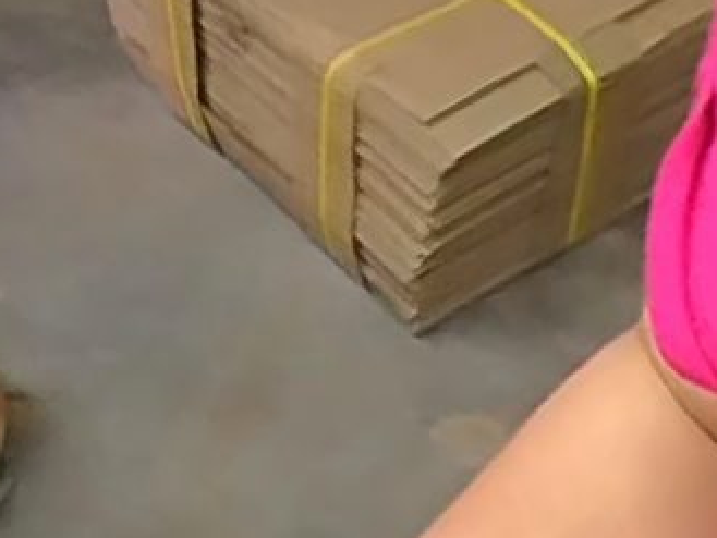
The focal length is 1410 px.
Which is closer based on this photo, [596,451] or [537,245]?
[596,451]

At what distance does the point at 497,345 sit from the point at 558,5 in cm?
35.6

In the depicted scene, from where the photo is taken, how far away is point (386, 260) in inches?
57.60

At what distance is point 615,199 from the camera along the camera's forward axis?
153.1cm

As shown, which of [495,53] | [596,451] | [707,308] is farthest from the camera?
[495,53]

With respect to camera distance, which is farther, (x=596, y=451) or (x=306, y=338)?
(x=306, y=338)

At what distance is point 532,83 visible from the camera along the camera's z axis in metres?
1.351

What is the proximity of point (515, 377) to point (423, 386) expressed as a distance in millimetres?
93

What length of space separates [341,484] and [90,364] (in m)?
0.304

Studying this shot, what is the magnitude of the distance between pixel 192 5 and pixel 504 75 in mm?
412

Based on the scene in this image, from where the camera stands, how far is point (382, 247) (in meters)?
1.453

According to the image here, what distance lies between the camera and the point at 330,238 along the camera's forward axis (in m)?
1.521

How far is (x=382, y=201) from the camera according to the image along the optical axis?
4.557 feet

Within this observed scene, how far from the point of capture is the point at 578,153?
1.441 meters

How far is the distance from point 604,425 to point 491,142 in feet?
3.258

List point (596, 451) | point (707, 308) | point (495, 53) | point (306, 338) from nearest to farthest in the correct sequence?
point (707, 308), point (596, 451), point (495, 53), point (306, 338)

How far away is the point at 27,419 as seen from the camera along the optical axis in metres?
1.447

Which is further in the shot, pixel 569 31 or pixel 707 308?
pixel 569 31

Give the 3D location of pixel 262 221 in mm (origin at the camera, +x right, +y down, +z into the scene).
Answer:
(-105, -54, 1583)

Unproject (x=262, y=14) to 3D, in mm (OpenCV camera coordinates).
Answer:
(-103, -278, 1543)

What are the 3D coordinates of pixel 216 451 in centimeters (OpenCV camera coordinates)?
(-13.5, 17.7, 140.5)

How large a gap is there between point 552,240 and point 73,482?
0.547 meters

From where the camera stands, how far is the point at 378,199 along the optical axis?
140.7 cm
